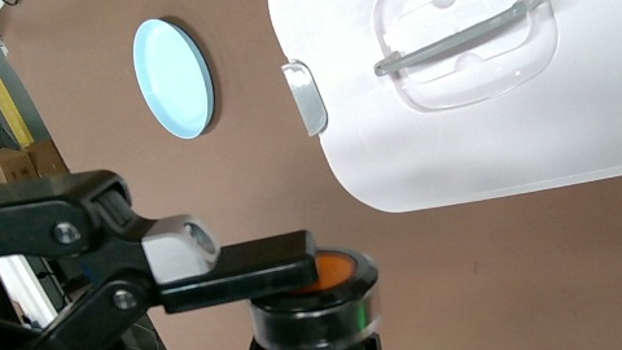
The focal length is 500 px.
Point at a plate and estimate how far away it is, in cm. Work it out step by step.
Pixel: (171, 68)
Endpoints: (149, 19), (197, 135)
Size in pixels = √((197 - 149)² + (135 - 19)²) = 126 px
Physical size ≈ 18.6 cm
Distance = focal length × physical size / size in pixels = 500 × 18.6 / 126 = 73.8 cm
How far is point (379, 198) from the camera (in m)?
0.453
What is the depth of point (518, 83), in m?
0.330
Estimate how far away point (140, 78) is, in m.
0.824
